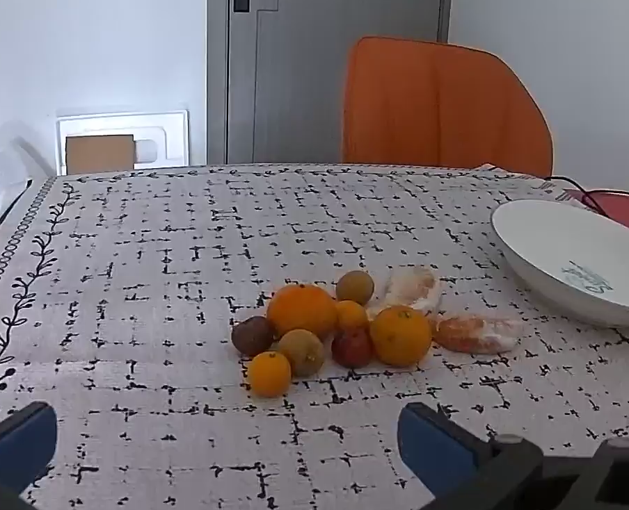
I need to know: is the orange chair at [444, 109] nearer the camera than the spot at pixel [56, 79] is? (yes/no) yes
Is the white bowl at [587, 262] less than 10 inches from the camera? (yes/no) no
How much more depth does the spot at pixel [556, 5] have than the spot at pixel [309, 226]? In inches, please. roughly 29.3 inches
Give me the range from the camera to the spot at pixel [473, 28]. In inches, please. roughly 64.9 inches
What's nearer the camera in this picture, the spot at pixel [438, 332] or the spot at pixel [106, 217]? the spot at pixel [438, 332]
Tell me the distance from the viewpoint to the spot at pixel [396, 145]. In inches, please. roughly 34.7 inches
Between the spot at pixel [396, 145] and the orange chair at [444, 109], how far is it? In inches, please. roughly 6.4 inches
